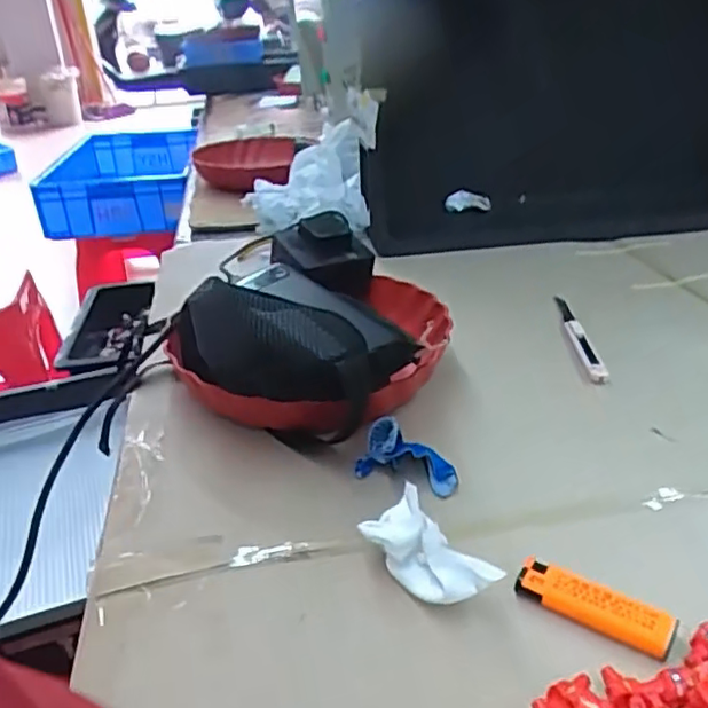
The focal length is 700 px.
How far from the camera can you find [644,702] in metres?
0.314

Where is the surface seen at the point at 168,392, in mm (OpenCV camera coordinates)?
(-157, 33, 597)

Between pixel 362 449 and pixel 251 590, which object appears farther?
pixel 362 449

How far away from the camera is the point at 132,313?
1.195 m

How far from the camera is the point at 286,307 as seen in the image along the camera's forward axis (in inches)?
19.95

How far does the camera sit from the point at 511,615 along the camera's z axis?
0.374 meters

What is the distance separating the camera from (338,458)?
50.4 cm

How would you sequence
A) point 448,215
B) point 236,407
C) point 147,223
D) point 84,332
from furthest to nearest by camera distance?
1. point 147,223
2. point 84,332
3. point 448,215
4. point 236,407

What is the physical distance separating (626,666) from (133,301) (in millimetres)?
1037

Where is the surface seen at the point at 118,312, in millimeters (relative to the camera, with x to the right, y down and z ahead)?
(-402, -71, 1202)

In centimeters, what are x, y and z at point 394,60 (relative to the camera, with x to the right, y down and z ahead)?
(4.5, -32.4, 77.5)

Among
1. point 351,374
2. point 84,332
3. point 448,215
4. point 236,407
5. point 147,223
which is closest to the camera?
point 351,374

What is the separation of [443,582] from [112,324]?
3.149 ft

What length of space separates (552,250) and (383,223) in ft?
0.752

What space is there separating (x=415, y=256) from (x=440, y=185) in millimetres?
133

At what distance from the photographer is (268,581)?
1.335 feet

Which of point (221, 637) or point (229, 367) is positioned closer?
point (221, 637)

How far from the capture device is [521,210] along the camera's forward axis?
1.008 metres

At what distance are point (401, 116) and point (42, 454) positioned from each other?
2.112 feet

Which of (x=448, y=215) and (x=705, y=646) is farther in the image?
(x=448, y=215)

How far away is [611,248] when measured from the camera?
89.0cm

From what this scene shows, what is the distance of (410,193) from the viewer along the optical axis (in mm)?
930

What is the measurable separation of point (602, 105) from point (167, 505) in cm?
80.1
